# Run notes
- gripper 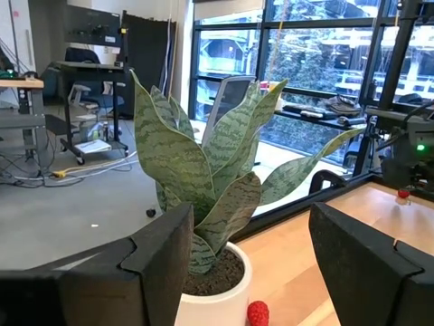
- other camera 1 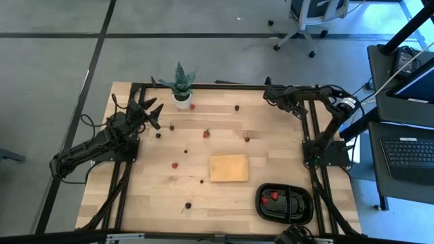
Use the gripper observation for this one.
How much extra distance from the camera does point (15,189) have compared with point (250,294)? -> approx. 7.2ft
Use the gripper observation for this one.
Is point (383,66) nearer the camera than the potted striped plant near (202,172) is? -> no
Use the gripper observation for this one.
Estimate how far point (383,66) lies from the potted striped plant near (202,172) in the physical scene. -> approx. 11.7ft
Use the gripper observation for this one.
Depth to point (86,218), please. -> approx. 7.2ft
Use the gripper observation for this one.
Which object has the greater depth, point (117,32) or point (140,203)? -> point (117,32)
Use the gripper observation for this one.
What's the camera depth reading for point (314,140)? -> approx. 11.1ft
